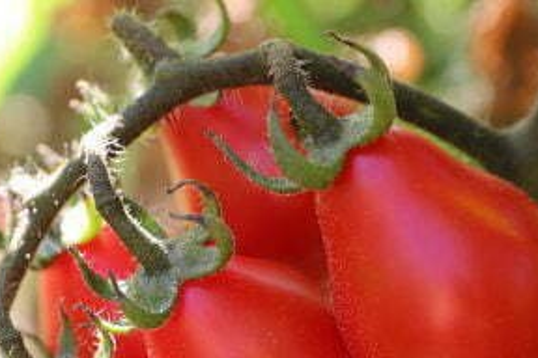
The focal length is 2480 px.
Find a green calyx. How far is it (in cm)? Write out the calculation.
Position in the image: (316, 123)
Endpoints: (251, 179), (385, 68)
Size in pixels = sqrt((385 - 251)^2 + (179 - 68)^2) = 174 px
True size: about 2.5 cm
Distance = focal length * true size / size in pixels = 2480 * 2.5 / 174 = 35.6 cm
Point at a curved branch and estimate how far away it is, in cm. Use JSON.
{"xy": [163, 103], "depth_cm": 36.8}
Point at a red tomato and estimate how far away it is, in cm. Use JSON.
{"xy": [443, 278], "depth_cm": 34.7}
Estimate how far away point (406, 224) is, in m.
0.349
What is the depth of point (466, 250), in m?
0.347
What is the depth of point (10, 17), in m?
0.439
